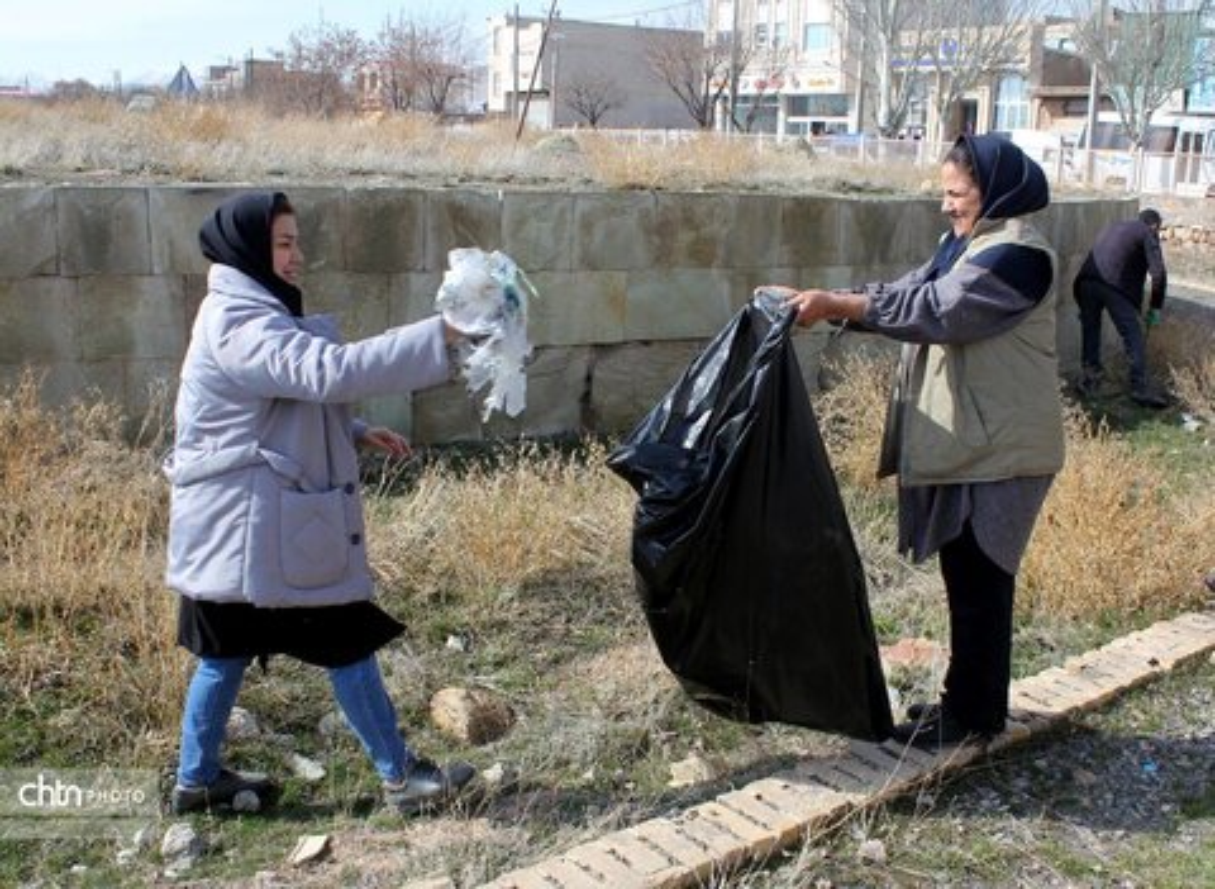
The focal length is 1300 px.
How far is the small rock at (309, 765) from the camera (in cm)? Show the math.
Endpoints: (286, 761), (325, 776)
Physical size ≈ 11.3 cm
Size in the image = √((325 − 286)² + (776 − 761)²) = 42 px
Depth = focal length × physical size ÷ size in the image = 1300 × 11.3 ÷ 42 = 349.8 cm
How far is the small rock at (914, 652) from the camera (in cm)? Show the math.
Endpoints: (881, 652), (946, 652)
Physical size ≈ 22.3 cm
Size in the image = 946 − 881 = 65 px
Depth = focal length × physical size ÷ size in the image = 1300 × 22.3 ÷ 65 = 446.0 cm
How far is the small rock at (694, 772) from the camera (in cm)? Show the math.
Endpoints: (668, 771), (714, 771)
Physical size ≈ 12.9 cm
Size in the image = 714 − 668 = 46 px
Depth = focal length × physical size ÷ size in the image = 1300 × 12.9 ÷ 46 = 364.6 cm
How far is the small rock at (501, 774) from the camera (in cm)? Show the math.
Endpoints: (480, 776), (517, 776)
Physical size ≈ 9.8 cm
Size in the image = 517 − 480 = 37 px
Depth = focal length × physical size ÷ size in the image = 1300 × 9.8 ÷ 37 = 344.3 cm
